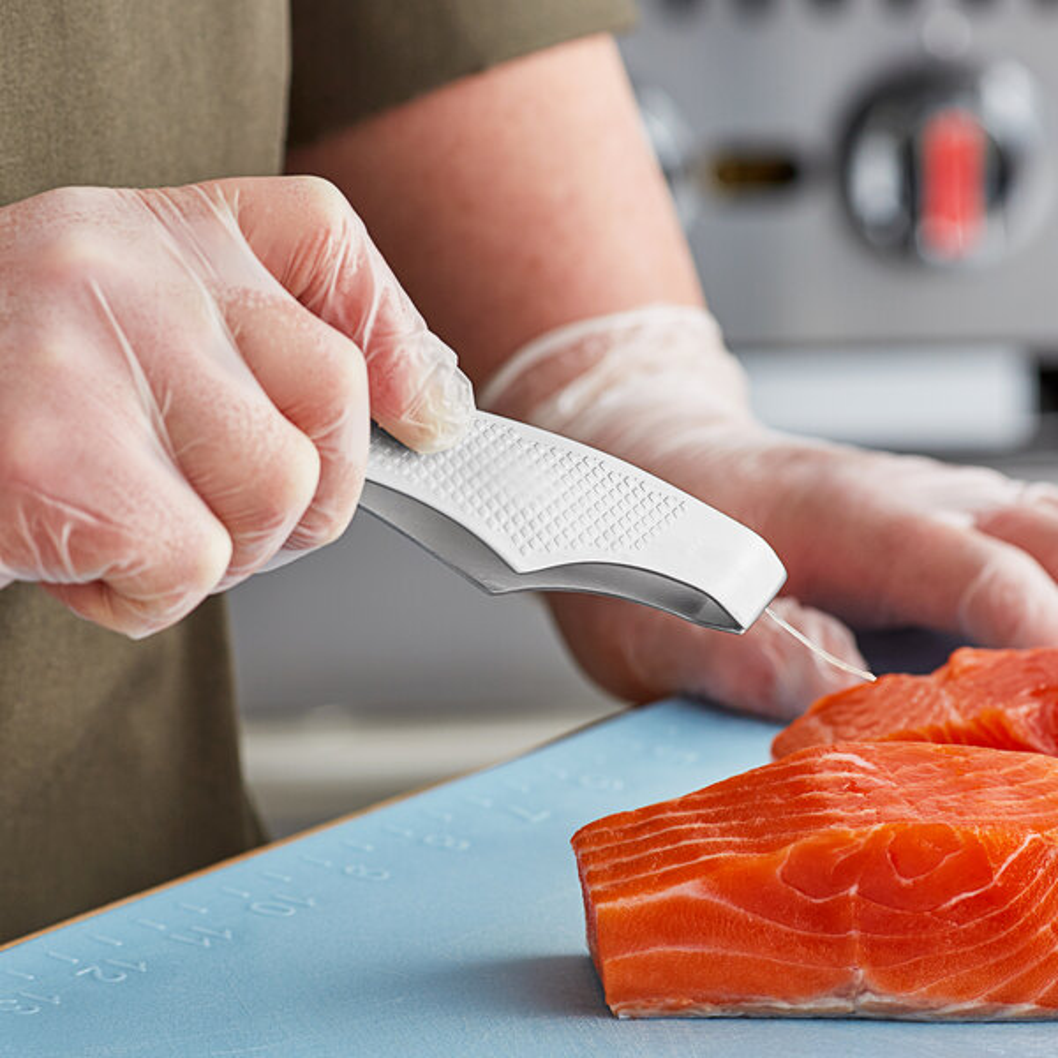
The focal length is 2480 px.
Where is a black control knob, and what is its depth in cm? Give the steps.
Location: (947, 163)
Opposite edges: (857, 228), (1037, 97)
Apparent size = √((1037 − 857)² + (228 − 97)²) = 223 px
Actual size ≈ 6.3 cm
Depth = focal length × actual size / apparent size = 2480 × 6.3 / 223 = 70.1 cm
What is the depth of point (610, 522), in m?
0.352
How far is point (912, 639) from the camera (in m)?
0.484
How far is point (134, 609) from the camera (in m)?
0.324
